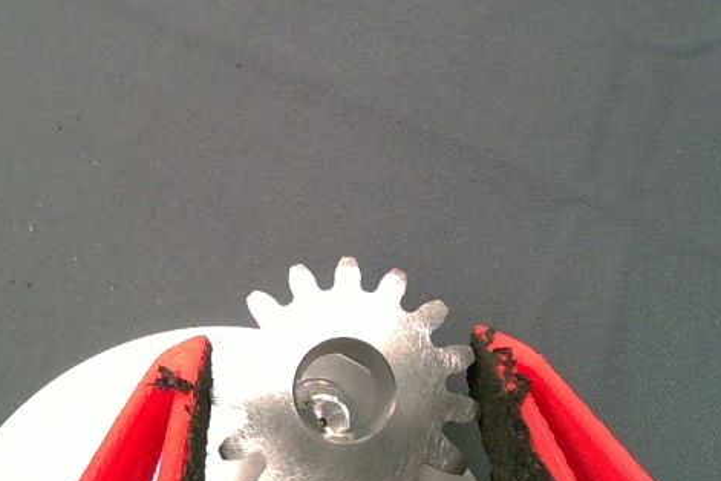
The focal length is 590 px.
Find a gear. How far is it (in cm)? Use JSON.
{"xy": [334, 437], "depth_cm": 8.7}
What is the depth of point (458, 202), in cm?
16.3
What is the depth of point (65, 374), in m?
0.147
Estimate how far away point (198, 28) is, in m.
0.177
